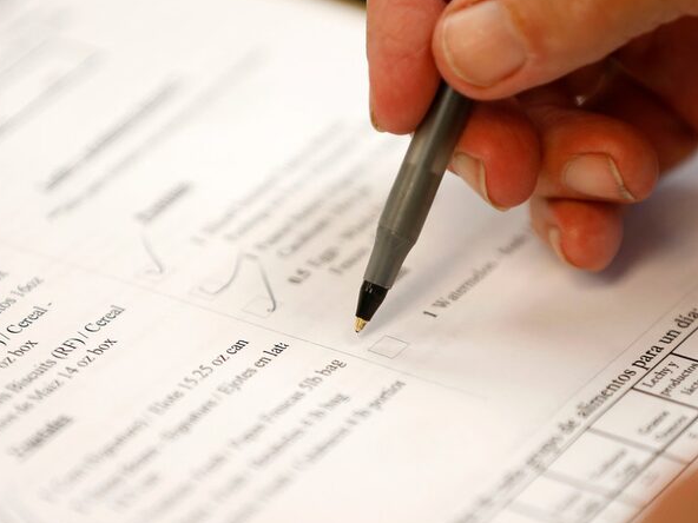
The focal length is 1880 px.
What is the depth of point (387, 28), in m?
0.37
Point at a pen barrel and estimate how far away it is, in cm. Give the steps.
Pixel: (416, 184)
Edge pixels: (376, 283), (456, 92)
Size in pixels = sqrt((456 - 376)**2 + (283 - 92)**2) = 207 px
Actual size ~ 4.0 cm
Distance from the camera = focal length * actual size / size in pixels = 1880 * 4.0 / 207 = 36.3 cm
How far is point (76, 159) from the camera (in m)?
0.41
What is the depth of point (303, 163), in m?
0.41
